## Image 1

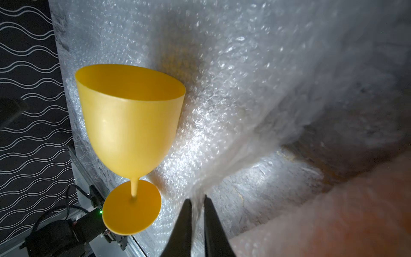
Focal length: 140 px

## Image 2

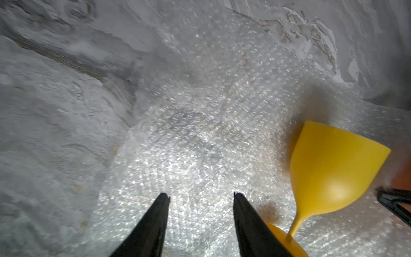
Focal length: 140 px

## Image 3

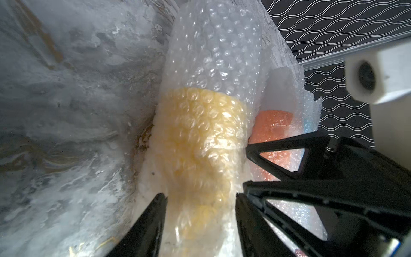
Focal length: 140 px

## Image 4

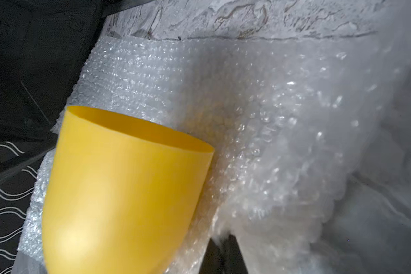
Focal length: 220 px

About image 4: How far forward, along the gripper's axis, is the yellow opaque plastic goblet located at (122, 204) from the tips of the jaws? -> about 1.0 centimeters
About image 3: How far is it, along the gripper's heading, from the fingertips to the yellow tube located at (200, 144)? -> about 3.5 centimeters
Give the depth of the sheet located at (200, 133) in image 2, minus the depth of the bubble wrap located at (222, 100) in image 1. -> 6.6 centimeters
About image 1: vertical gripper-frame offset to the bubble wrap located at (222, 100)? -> 5.1 centimeters up
